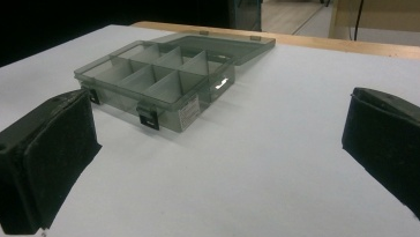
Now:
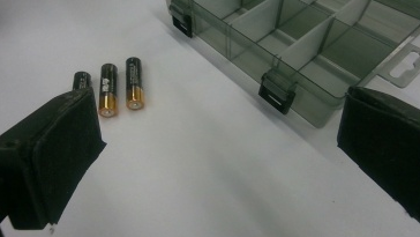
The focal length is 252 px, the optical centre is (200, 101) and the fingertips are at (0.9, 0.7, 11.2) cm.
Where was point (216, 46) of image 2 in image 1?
[116, 106]
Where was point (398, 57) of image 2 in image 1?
[211, 81]
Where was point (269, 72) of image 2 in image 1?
[138, 103]
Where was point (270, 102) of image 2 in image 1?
[148, 125]
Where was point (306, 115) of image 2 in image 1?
[170, 127]
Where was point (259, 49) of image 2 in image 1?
[130, 92]
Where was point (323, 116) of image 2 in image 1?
[178, 124]
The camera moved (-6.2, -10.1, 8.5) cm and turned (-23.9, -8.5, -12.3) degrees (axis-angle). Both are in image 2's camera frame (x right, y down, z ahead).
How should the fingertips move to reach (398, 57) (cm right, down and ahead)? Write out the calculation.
Match in image 1: (211, 81)
Lens distortion: small
Without the rotation = (211, 81) rotated by (23.9, 8.5, 12.3) degrees = (271, -29)
Parallax in x = 271 − 398 = -127 px
Pixels from centre = 271 − 200 = 71 px
Depth = (focal length × move right − pixels from centre × move ahead) / parallax = (252 × (-6.2) − 71 × 8.5) / (-127) = (-1562.4 − 603.5) / (-127) = -2165.9 / (-127) = 17.1 cm
Right of the camera = (x − centre x) × depth / focal length = (398 − 200) × 17.1 / 252 = 13.4 cm
Down from the camera = (y − centre y) × depth / focal length = (57 − 101) × 17.1 / 252 = -3.0 cm
Offset = (right, down, depth) − fingertips = (13.4, -3.0, 17.1) − (0.9, 0.7, 11.2) = (12.5, -3.7, 5.9) cm
If I closed now, would that point be between the fingertips? no
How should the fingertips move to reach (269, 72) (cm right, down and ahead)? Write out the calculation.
Match in image 1: (138, 103)
Lens distortion: small
Without the rotation = (138, 103) rotated by (23.9, 8.5, 12.3) degrees = (186, -17)
Parallax in y = -17 − 72 = -89 px
Pixels from centre = -17 − 101 = -118 px
Depth = (focal length × move down − pixels from centre × move ahead) / parallax = (252 × (-10.1) − (-118) × 8.5) / (-89) = (-2545.2 − (-1003)) / (-89) = -1542.2 / (-89) = 17.3 cm
Right of the camera = (x − centre x) × depth / focal length = (269 − 200) × 17.3 / 252 = 4.7 cm
Down from the camera = (y − centre y) × depth / focal length = (72 − 101) × 17.3 / 252 = -2.0 cm
Offset = (right, down, depth) − fingertips = (4.7, -2.0, 17.3) − (0.9, 0.7, 11.2) = (3.8, -2.7, 6.1) cm
If I closed now, would that point be between the fingertips? no
